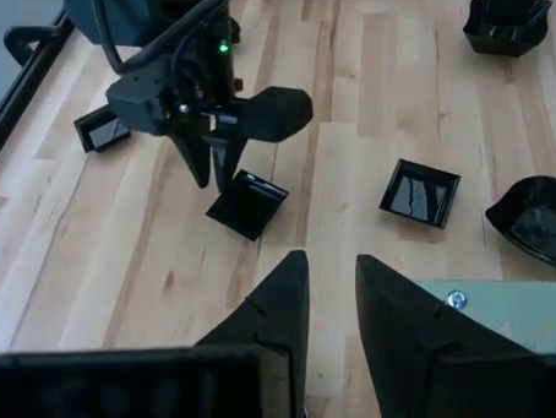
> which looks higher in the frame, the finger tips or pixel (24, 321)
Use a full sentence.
The finger tips are higher in the frame.
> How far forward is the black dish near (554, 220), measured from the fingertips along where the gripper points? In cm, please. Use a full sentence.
Counting only the direction the gripper points, the black dish near (554, 220) is ahead of the jaw tips by 22.0 cm.
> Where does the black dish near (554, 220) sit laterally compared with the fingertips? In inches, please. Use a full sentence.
The arm's lateral step to align the jaws with the black dish near (554, 220) is 8.3 in to the right.
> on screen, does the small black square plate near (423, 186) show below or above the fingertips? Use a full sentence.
In the image, the small black square plate near (423, 186) is above the fingertips.
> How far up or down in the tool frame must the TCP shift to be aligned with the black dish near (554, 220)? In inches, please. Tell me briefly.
It's 3.0 in down in the gripper's frame.
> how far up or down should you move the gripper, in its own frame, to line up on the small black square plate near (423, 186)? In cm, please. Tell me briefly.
The gripper should go 6.4 cm down.
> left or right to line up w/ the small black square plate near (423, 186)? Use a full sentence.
The side of the gripper that the small black square plate near (423, 186) is on is the right.
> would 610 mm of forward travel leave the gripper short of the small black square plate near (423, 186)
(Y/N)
N
